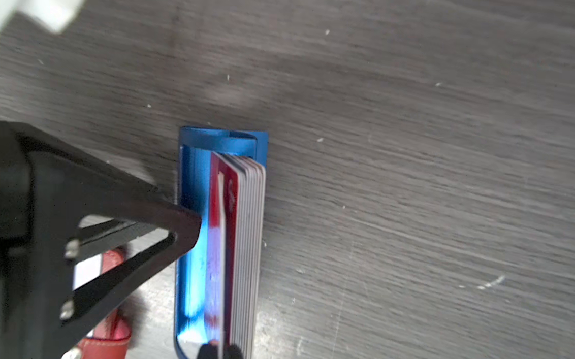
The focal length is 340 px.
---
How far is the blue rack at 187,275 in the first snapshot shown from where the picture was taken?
Approx. 0.161 m
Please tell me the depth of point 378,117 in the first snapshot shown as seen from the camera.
Approx. 0.169 m
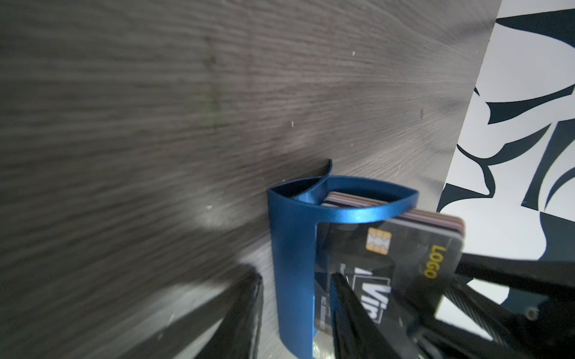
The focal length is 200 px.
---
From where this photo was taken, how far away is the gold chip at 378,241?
Approx. 0.082 m
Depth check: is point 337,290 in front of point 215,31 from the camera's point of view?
Nope
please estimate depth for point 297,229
Approx. 0.082 m
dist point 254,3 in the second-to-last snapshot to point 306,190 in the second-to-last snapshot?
Approx. 0.089 m
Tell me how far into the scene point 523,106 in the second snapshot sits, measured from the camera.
Approx. 0.393 m
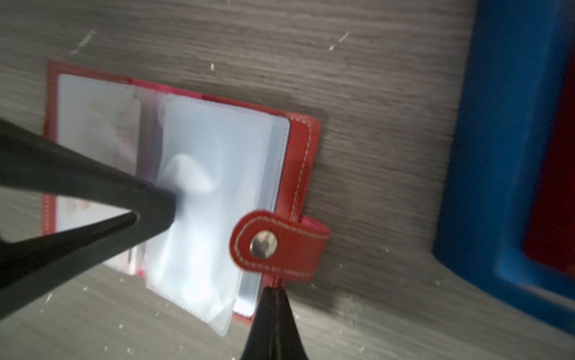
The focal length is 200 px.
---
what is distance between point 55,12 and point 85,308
Approx. 0.180 m
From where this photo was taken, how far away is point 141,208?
Approx. 0.077 m
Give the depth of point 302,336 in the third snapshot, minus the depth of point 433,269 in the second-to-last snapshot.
0.027 m
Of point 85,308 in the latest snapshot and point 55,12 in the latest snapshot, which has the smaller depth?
Point 55,12 in the latest snapshot
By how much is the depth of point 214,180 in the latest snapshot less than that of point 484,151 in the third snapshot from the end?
0.081 m
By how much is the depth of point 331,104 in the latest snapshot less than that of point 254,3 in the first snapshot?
0.074 m
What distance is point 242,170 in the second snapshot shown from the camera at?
Approx. 0.075 m
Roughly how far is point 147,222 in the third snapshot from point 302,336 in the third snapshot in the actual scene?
Approx. 0.092 m
